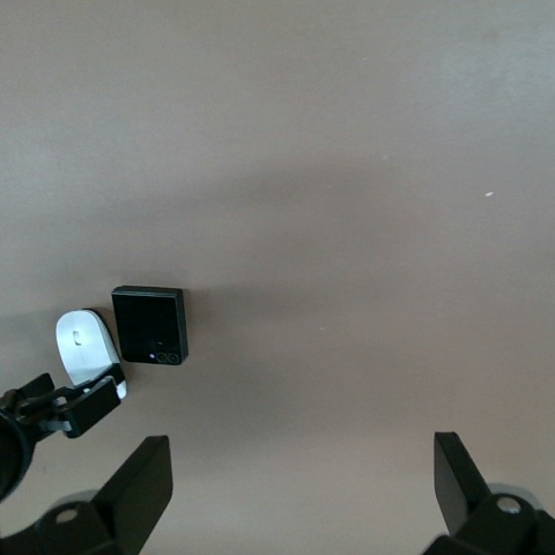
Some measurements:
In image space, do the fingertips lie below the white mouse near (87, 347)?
yes
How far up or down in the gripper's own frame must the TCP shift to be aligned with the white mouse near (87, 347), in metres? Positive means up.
-0.049
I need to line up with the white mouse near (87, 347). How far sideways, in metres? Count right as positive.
-0.248
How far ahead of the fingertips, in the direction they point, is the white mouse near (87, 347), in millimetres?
309
